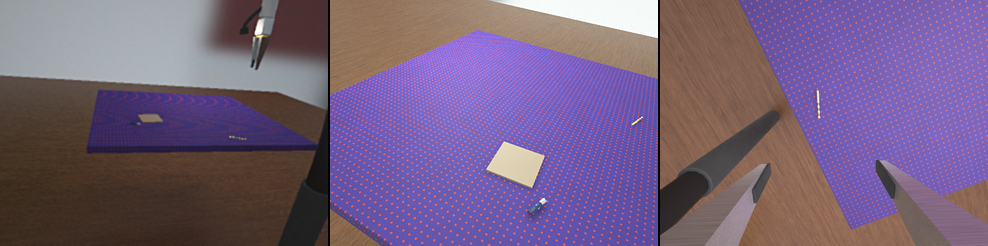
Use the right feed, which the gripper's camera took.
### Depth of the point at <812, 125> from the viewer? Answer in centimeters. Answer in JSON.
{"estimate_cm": 43.3}

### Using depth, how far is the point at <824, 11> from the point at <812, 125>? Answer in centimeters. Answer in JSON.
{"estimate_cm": 24.8}

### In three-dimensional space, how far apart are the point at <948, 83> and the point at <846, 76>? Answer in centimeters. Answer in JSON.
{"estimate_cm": 23.9}

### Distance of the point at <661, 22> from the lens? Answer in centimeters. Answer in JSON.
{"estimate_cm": 103.7}

